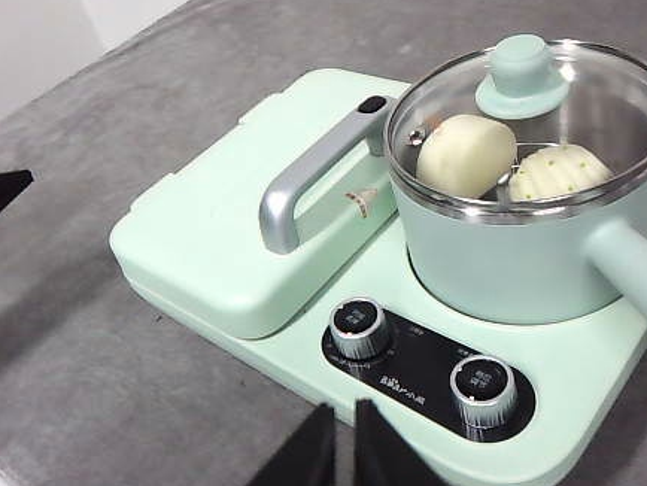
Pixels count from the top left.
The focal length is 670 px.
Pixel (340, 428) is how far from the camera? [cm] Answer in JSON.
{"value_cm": 42}
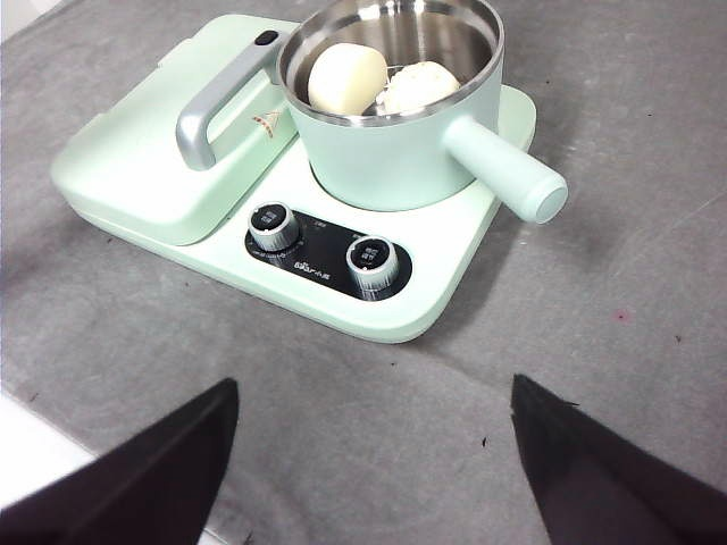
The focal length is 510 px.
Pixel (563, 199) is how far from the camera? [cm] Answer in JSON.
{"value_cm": 30}
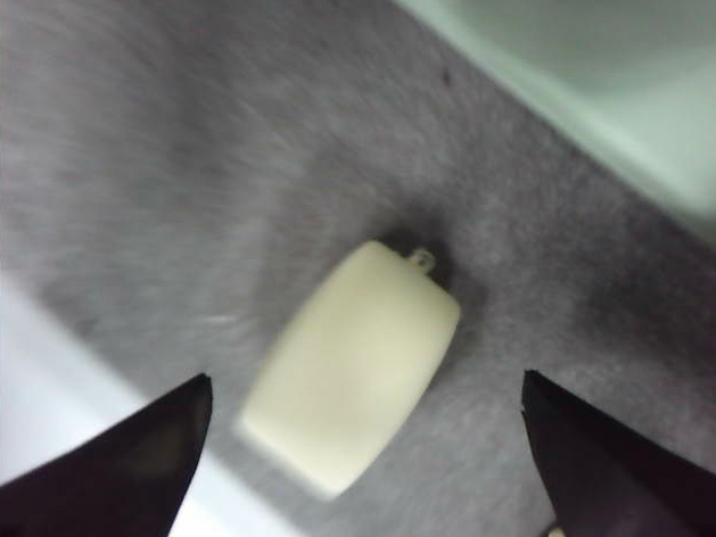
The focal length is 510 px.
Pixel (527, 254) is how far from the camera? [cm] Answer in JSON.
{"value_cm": 14}
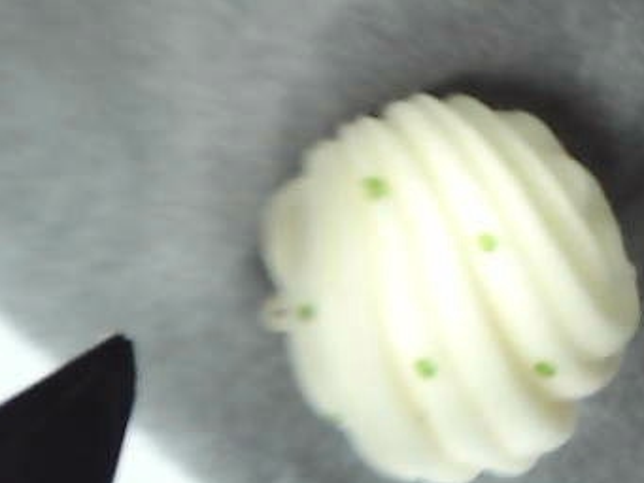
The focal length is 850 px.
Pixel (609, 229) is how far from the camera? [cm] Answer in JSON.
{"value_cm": 12}
